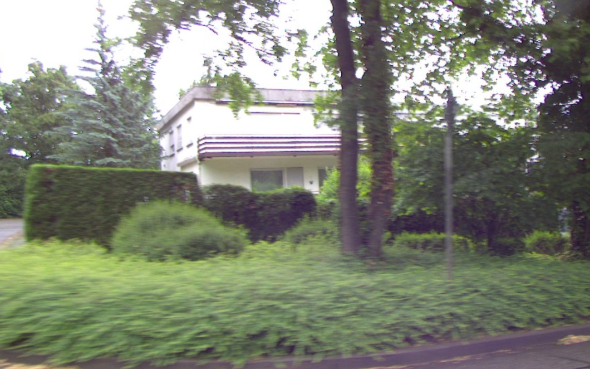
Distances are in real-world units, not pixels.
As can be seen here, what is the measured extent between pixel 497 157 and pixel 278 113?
695 inches

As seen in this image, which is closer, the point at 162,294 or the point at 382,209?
the point at 162,294

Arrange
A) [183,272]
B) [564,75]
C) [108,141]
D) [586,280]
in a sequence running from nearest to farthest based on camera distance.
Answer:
[183,272]
[586,280]
[564,75]
[108,141]

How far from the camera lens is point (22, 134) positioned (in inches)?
1796

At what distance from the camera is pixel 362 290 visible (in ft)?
21.7

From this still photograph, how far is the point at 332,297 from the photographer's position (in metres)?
6.37

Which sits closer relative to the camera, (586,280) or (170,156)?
(586,280)

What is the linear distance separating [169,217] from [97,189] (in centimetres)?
292

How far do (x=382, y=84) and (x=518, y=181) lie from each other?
3525 millimetres

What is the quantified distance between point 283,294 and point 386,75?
15.3 feet

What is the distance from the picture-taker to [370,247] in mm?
9365

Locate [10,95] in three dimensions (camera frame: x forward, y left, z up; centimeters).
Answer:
(4581, 2321, 693)

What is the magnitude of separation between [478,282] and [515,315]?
0.67 metres

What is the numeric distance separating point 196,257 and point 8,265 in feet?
9.18

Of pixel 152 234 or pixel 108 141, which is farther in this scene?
pixel 108 141

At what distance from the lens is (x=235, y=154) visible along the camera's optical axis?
2810 centimetres

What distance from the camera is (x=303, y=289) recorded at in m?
6.47

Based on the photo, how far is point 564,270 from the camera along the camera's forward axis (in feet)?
27.5

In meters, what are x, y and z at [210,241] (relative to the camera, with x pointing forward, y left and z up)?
(10.20, 1.57, -1.01)

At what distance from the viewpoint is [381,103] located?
30.2 ft

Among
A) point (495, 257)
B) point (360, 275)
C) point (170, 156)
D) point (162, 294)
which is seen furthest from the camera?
point (170, 156)

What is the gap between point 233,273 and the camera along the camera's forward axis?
6.45 m

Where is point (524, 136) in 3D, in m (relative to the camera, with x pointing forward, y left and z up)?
(10.97, -4.63, 0.93)
